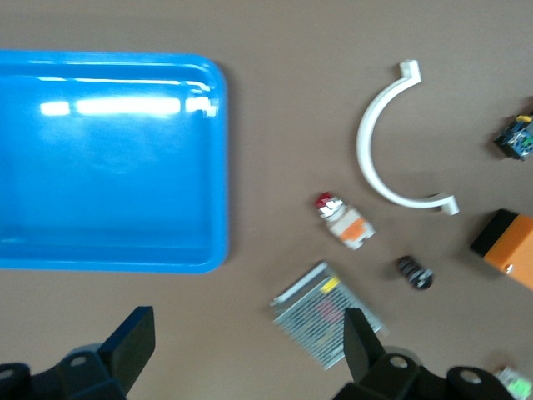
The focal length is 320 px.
The Euclidean distance from the gripper fingertips to the perforated metal box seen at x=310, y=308 is 11 inches.
